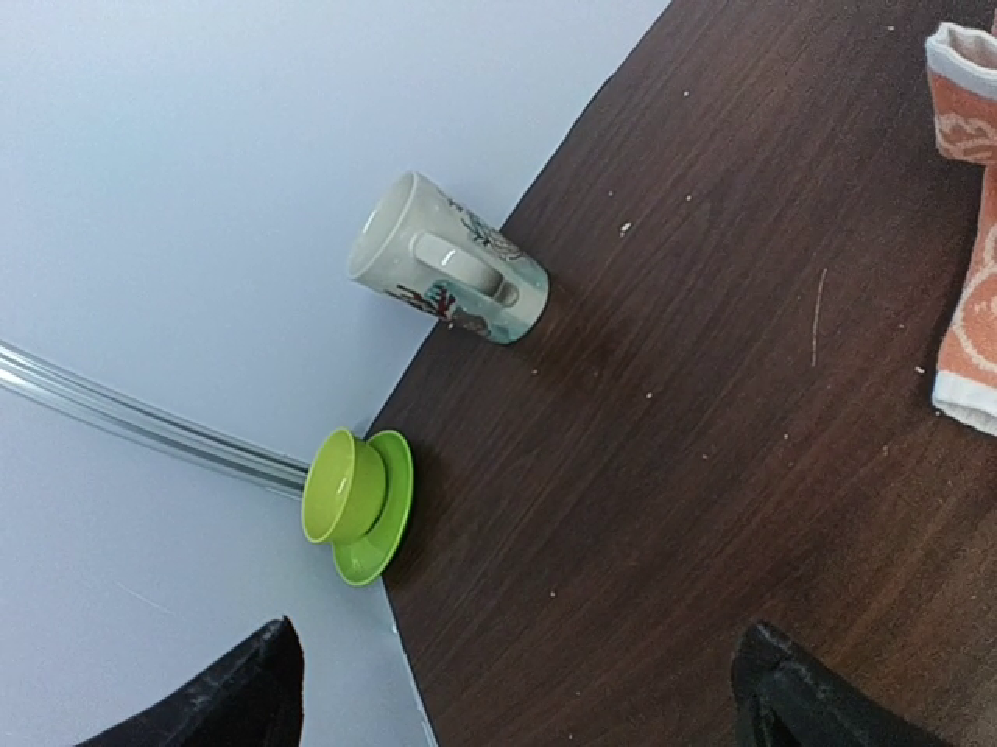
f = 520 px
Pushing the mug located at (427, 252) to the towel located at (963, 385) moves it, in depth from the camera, closer
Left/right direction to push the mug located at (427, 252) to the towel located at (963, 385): right.
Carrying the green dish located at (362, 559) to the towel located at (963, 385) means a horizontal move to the right in the frame.
